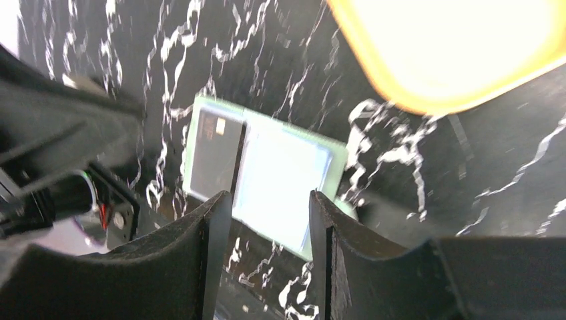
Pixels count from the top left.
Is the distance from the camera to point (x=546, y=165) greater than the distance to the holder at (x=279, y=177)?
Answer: No
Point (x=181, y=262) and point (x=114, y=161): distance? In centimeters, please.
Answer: About 37.1 centimeters.
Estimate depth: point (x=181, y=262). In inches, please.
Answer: I'd estimate 2.8 inches.
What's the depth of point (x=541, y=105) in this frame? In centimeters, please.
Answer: Estimated at 15.5 centimeters.
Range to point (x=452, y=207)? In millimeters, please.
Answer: Somewhere near 186 millimeters.
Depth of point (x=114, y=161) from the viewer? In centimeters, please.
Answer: Looks like 38.3 centimeters.
